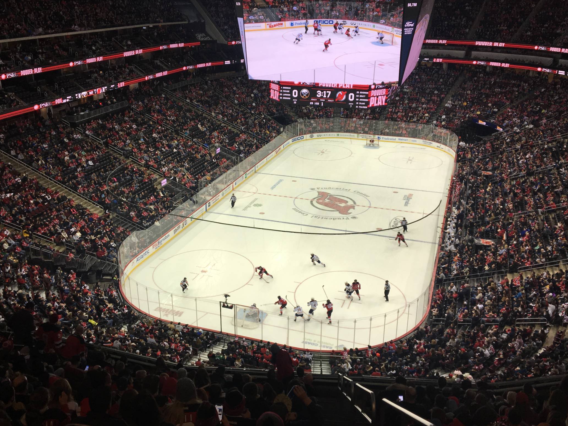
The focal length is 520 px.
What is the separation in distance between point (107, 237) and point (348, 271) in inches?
454

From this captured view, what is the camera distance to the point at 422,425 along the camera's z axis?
503 cm

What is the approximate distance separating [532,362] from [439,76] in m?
42.6

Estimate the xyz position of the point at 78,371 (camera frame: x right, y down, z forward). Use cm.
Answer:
(-264, 204, 669)

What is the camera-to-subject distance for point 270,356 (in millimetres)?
16299

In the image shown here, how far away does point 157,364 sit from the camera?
28.7 feet

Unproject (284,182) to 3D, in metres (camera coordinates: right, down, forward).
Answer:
(0.02, -2.12, 36.45)

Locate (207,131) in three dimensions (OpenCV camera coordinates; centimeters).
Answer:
(-593, -630, 4028)

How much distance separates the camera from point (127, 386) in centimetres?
641

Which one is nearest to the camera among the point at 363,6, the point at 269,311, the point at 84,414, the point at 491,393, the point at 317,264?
the point at 84,414

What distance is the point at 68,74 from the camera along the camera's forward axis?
37410mm

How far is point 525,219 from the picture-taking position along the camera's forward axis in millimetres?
25110

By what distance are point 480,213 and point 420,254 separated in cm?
393

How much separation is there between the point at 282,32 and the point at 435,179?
14625 mm

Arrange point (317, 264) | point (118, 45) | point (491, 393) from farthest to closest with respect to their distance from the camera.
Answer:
point (118, 45) > point (317, 264) > point (491, 393)

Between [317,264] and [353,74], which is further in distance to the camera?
[353,74]

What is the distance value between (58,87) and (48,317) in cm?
2135

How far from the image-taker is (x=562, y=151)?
32082mm

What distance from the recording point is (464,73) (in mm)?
51409

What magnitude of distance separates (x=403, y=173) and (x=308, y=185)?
7.41 m

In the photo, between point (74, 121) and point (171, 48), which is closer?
point (74, 121)

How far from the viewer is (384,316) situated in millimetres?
18576
